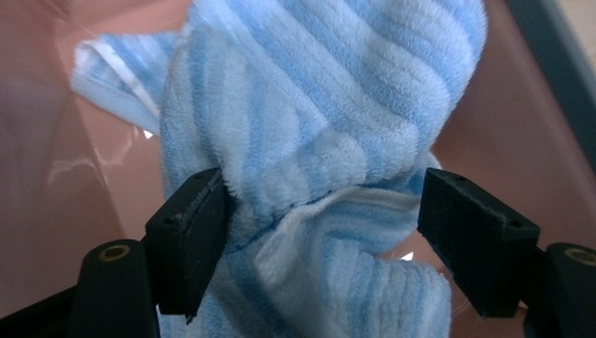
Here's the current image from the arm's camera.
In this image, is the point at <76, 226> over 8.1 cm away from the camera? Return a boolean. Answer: True
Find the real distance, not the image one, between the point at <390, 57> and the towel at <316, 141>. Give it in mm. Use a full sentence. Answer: Between the point at <390, 57> and the towel at <316, 141>, the distance is 43 mm.
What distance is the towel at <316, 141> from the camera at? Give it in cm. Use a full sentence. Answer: Relative to the camera, the towel at <316, 141> sits at a depth of 9.6 cm.
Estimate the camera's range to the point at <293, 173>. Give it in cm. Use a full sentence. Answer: In camera coordinates, the point at <293, 173> has a depth of 9.1 cm.
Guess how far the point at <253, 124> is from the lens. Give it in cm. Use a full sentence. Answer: The point at <253, 124> has a depth from the camera of 9.7 cm.
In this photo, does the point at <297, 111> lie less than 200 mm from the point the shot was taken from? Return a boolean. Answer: True
